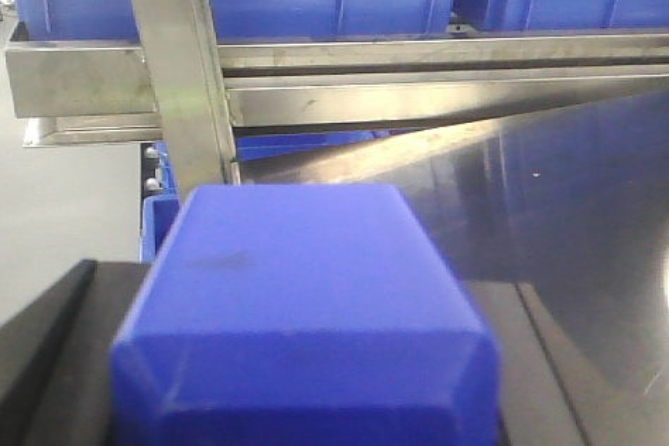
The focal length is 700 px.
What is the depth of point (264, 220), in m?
0.11
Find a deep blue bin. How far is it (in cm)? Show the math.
Position in the image: (306, 360)
Edge pixels: (112, 362), (497, 362)
Apparent size = 497 - 112 = 385 px
True size ≈ 3.9 cm
Depth = focal length * true size / apparent size = 700 * 3.9 / 385 = 7.1 cm
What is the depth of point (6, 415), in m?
0.07
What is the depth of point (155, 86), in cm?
60.8
